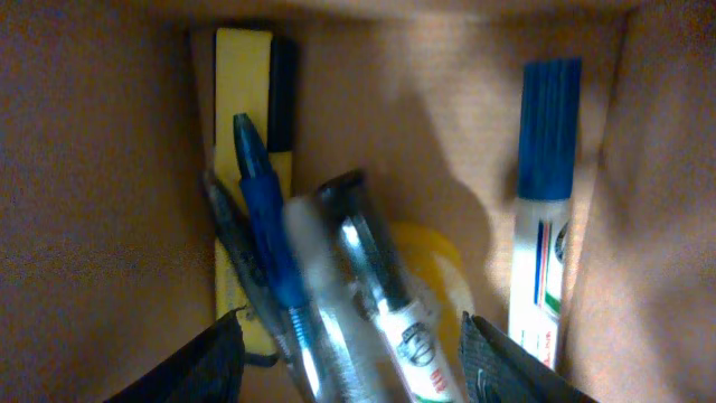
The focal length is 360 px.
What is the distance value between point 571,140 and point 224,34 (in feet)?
0.332

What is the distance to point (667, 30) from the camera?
0.096 m

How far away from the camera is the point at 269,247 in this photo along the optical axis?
4.25 inches

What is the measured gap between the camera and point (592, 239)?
0.388 feet

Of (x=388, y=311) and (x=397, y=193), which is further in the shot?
(x=397, y=193)

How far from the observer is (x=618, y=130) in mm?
107

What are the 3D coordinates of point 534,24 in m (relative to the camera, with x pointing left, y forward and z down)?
(-0.051, 0.103, -0.050)

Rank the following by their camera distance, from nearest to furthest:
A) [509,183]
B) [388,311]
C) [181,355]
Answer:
[181,355], [388,311], [509,183]

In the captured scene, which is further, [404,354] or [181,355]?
[404,354]

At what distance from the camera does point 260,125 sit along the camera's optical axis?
0.348ft

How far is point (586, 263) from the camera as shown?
121mm

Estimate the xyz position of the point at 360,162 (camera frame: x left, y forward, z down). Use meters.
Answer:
(-0.002, 0.122, -0.013)

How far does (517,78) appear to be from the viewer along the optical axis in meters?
0.108

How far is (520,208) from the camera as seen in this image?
0.358 ft

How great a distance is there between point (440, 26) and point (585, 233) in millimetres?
81

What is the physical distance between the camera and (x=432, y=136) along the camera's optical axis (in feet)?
0.382

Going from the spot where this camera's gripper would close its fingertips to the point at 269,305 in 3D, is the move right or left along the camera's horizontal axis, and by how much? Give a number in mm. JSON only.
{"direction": "left", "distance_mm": 27}

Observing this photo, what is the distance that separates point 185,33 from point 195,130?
0.030 metres

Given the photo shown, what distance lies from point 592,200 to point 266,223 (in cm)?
10.3

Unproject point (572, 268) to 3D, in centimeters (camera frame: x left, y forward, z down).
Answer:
(-7.5, 12.4, 2.3)

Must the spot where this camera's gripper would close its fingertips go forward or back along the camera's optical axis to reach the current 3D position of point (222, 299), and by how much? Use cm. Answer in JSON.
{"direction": "forward", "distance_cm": 3.1}

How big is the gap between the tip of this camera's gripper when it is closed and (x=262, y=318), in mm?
37

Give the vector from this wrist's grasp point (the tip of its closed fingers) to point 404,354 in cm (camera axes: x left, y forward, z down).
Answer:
(-1.4, 0.4, 0.7)

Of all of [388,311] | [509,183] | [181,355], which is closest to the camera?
[181,355]

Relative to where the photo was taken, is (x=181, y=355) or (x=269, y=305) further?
(x=269, y=305)

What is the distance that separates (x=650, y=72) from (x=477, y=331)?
0.086 m

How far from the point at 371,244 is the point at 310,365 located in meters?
0.047
